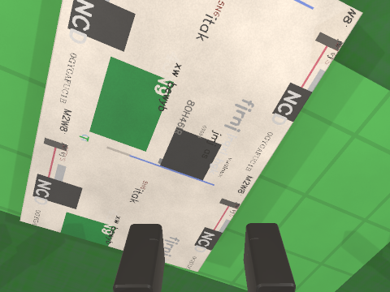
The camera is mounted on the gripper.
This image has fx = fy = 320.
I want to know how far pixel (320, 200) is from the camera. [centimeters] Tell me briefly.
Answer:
The distance between the lens and pixel (320, 200) is 25cm.
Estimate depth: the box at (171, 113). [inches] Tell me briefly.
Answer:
Looking through the camera, the box at (171, 113) is about 7in away.
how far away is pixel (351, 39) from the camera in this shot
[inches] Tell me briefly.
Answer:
From where the picture was taken, pixel (351, 39) is about 8in away.
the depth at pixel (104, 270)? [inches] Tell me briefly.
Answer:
In this image, the depth of pixel (104, 270) is roughly 12in.
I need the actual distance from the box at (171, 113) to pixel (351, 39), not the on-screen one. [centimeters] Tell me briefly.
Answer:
Going straight from the box at (171, 113) to pixel (351, 39) covers 12cm.
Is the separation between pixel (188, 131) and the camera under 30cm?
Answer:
Yes
